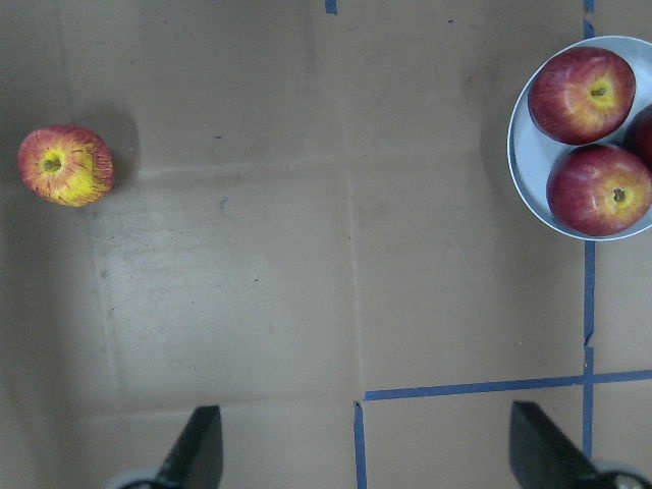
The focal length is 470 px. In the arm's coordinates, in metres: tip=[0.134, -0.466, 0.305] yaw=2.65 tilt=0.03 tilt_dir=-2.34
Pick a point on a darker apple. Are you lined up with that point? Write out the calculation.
Darker apple: at (581, 99)
Where the gripper would land: (340, 282)
Gap right in the picture ≈ 0.191 m
Gap up in the picture ≈ 0.152 m
Picture right, in the arm's axes = (cos(yaw), sin(yaw)) = (cos(2.65), sin(2.65)) = (-0.882, 0.472)
Picture up, in the arm's axes = (-sin(yaw), cos(yaw)) = (-0.472, -0.882)
Move = gap right × picture right + gap up × picture up = 0.191 × (-0.882, 0.472) + 0.152 × (-0.472, -0.882) = (-0.240, -0.044) m
Goal = tip + move = (0.134, -0.466) + (-0.240, -0.044) = (-0.106, -0.510) m
Distance to move = √((-0.240)² + (-0.044)²) = 0.244 m
Lined up (within 0.02 m)? 0.244 ≥ 0.02, so no
